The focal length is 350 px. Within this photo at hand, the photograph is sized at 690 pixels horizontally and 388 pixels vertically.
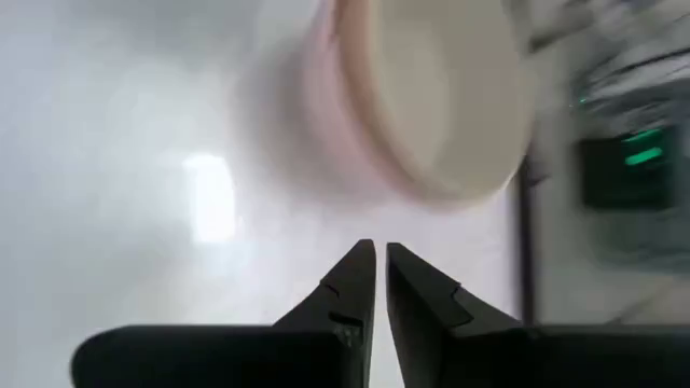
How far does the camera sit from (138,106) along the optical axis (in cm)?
20.9

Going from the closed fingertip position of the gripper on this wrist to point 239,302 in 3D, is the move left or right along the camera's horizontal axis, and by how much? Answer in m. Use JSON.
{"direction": "left", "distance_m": 0.082}

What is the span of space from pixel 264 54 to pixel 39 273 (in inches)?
7.61

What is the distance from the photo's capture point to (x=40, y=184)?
7.05 inches

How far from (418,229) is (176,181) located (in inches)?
8.79

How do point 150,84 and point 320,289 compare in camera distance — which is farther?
point 150,84

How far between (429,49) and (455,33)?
23 millimetres

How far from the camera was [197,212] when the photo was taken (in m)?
0.22

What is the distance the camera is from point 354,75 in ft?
0.60

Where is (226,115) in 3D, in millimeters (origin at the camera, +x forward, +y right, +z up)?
(240, -82, 55)

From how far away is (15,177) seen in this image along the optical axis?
0.570 ft

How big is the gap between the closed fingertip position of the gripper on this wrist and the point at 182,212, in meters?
0.16

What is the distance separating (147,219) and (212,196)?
41 millimetres

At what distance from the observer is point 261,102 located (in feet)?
0.84

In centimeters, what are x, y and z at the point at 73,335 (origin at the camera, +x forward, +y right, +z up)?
(18.2, -14.3, -7.4)

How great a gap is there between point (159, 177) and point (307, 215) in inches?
4.20

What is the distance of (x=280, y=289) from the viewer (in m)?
0.25

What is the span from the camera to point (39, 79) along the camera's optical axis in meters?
0.18

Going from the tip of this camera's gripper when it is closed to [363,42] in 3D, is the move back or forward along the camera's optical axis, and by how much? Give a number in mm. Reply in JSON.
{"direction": "forward", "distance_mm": 70}

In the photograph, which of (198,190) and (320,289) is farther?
(198,190)

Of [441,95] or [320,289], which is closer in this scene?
[320,289]

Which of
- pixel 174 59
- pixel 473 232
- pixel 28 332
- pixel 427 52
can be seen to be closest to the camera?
pixel 28 332

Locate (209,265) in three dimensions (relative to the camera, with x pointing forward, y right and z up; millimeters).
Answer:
(226, -88, -46)

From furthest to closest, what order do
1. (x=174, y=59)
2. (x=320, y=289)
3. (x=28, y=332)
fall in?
(x=174, y=59) > (x=28, y=332) > (x=320, y=289)

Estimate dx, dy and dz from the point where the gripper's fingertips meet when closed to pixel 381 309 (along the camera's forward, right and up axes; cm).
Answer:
(19.5, 2.1, -8.1)

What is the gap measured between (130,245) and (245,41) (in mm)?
158

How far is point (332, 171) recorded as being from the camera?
28.9 cm
